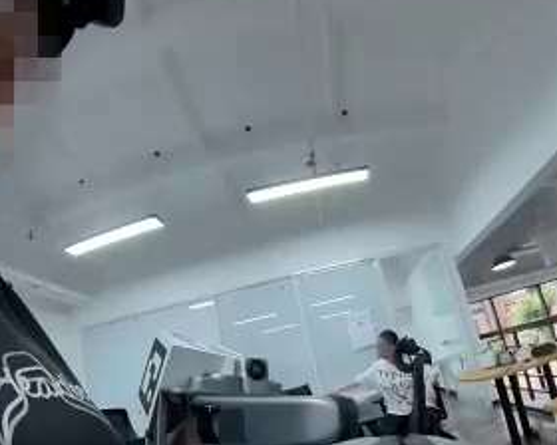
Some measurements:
What's the camera's distance to the spot at pixel [319, 249] (feet)? Return JSON. Answer: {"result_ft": 15.8}
Let me know whether the spot at pixel [494, 350] is farther from the camera than 12 ft. Return JSON. Answer: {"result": false}
Is the spot at pixel [390, 70] at less than 20 ft from the camera? Return JSON. Answer: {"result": true}
At what distance from the camera does the spot at pixel [363, 28] appear (feet)? Return JSON. Answer: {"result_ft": 10.0}
The spot at pixel [428, 92] and the spot at pixel [345, 161]: which of them is farther from the lens? Return JSON. Answer: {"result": "spot at pixel [345, 161]"}
